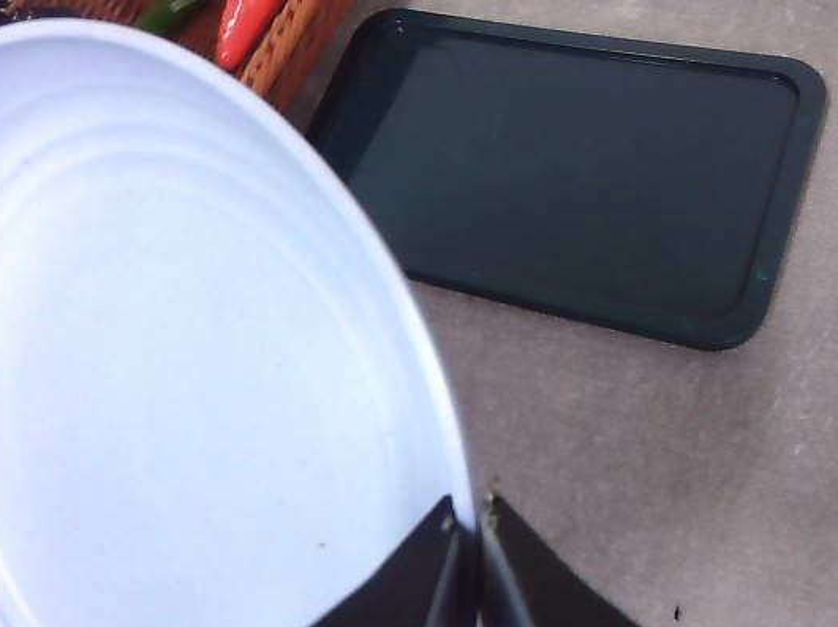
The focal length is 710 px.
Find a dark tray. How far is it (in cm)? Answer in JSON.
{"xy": [601, 180], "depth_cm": 37.3}
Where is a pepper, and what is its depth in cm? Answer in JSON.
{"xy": [239, 35], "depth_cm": 40.3}
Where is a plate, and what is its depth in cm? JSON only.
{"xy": [207, 425], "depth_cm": 17.0}
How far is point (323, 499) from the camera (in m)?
0.163
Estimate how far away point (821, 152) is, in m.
0.357
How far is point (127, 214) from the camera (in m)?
0.165
